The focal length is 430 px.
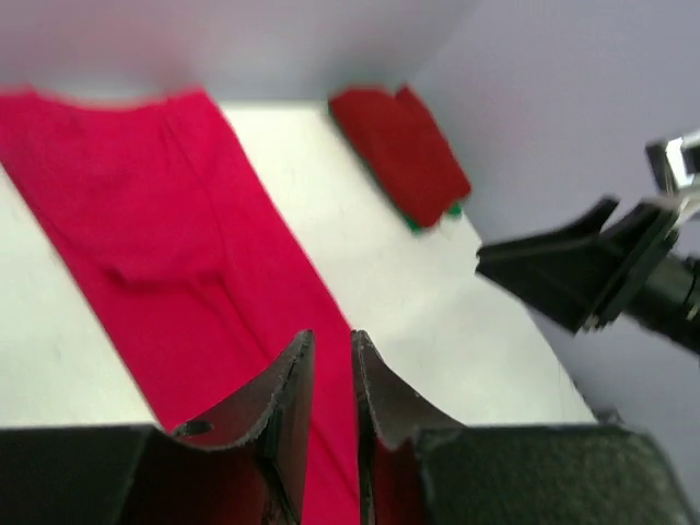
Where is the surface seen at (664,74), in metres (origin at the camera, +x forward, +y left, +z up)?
(0.595, -0.434, 0.270)

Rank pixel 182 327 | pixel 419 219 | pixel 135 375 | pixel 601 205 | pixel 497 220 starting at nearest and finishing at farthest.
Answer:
pixel 601 205, pixel 135 375, pixel 182 327, pixel 419 219, pixel 497 220

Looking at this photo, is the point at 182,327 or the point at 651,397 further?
the point at 651,397

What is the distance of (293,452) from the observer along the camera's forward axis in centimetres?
8.4

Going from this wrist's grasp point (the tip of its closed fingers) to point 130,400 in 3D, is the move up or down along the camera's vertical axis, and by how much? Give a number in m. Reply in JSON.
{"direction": "down", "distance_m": 0.087}

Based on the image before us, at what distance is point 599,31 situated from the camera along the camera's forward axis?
629 mm

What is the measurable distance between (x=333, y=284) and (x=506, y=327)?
13.50 inches

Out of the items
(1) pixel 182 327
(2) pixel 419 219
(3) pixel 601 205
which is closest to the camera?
(3) pixel 601 205

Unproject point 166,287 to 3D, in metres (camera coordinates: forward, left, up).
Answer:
(0.404, 0.181, -0.020)

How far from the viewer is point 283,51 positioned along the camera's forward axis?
53.3 centimetres

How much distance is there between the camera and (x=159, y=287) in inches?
15.73

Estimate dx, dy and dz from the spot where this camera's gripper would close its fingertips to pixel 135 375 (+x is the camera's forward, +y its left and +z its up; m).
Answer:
(0.209, 0.179, -0.068)

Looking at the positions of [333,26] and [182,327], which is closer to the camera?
[182,327]

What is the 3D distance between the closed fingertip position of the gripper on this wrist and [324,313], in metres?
0.357

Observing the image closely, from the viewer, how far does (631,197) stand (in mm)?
659

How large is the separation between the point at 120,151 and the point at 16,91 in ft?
0.313

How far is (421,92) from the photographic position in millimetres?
837

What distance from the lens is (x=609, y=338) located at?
28.89 inches

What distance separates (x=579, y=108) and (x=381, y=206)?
354 mm

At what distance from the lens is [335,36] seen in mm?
559

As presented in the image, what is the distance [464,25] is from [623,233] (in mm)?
610

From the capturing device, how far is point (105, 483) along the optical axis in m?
0.031

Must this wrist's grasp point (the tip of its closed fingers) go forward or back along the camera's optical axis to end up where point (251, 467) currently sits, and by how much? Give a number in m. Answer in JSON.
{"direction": "back", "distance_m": 0.099}

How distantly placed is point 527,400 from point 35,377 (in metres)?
0.620

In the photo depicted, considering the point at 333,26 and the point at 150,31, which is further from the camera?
the point at 333,26

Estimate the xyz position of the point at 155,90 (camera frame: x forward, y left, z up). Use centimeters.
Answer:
(47.9, 22.8, 19.9)

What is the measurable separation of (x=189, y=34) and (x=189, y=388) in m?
0.356
